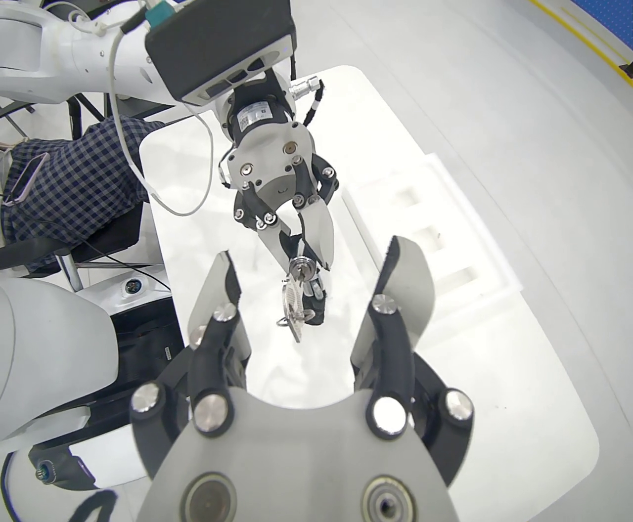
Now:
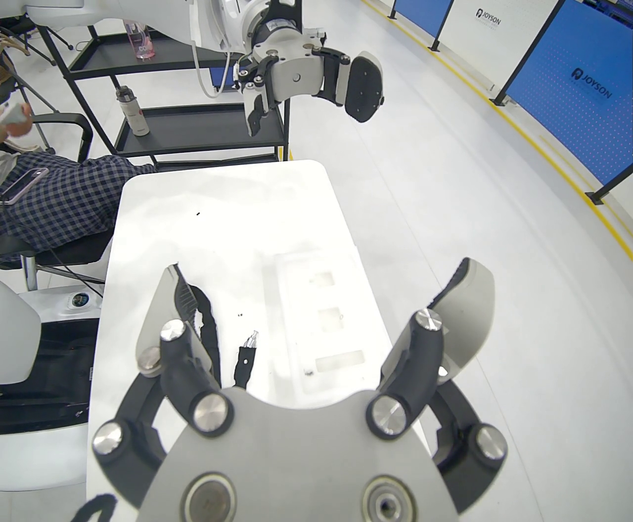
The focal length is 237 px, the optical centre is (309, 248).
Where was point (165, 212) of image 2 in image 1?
[197, 164]
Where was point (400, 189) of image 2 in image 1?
[423, 95]
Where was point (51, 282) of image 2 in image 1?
[91, 279]
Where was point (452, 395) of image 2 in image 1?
on the gripper
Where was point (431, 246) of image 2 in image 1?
[470, 154]
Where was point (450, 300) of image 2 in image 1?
moved
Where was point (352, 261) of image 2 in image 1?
[433, 171]
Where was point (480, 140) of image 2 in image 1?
[500, 21]
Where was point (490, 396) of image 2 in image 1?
[554, 295]
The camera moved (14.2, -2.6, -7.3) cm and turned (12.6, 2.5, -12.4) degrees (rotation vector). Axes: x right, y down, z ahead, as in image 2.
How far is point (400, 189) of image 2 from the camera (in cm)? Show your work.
Same point in image 1: (423, 95)
Lens distortion: too large to triangulate
Depth ~ 162.5 cm
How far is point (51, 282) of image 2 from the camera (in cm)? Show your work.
Same point in image 1: (91, 279)
Lens distortion: too large to triangulate
Depth ~ 113.4 cm
